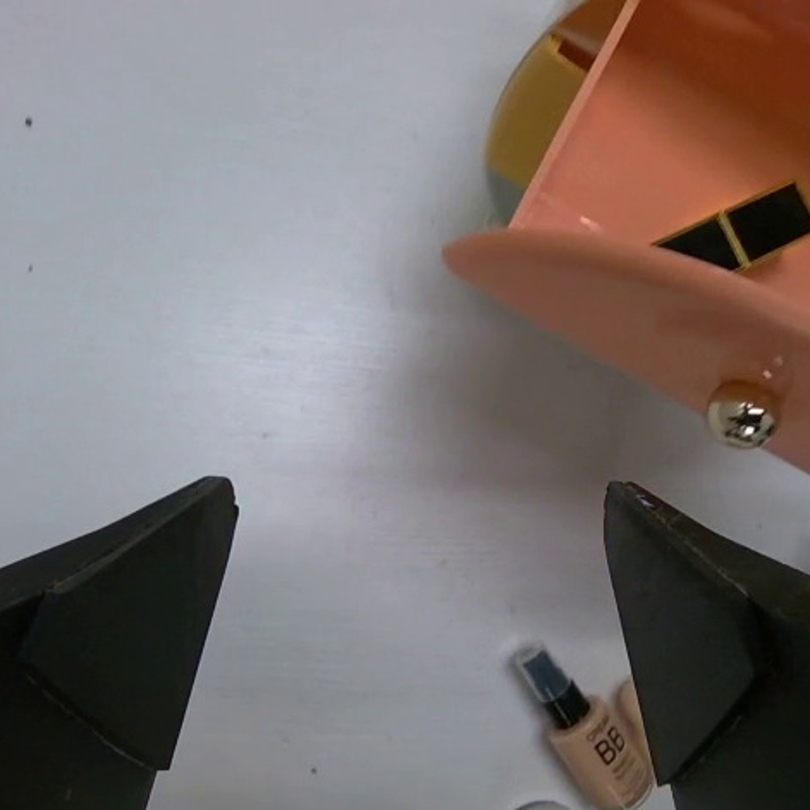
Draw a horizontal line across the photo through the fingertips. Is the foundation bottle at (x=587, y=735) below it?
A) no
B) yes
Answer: B) yes
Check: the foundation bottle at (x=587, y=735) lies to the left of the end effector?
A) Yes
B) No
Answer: B) No
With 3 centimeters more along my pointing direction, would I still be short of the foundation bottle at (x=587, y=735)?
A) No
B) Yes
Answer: A) No
